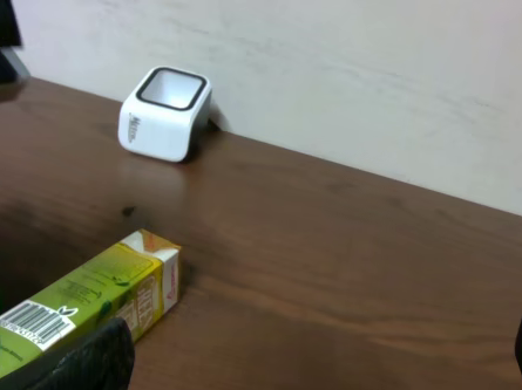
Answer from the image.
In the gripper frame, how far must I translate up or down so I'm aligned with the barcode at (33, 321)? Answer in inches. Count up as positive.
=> -2.4
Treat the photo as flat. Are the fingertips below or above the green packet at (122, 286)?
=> below
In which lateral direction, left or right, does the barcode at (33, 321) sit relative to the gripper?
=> left
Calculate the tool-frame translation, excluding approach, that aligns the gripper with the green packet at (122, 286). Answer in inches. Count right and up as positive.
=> -4.7, -2.6
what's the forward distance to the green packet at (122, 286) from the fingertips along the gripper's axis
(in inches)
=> 4.6
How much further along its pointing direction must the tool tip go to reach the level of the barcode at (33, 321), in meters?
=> 0.079
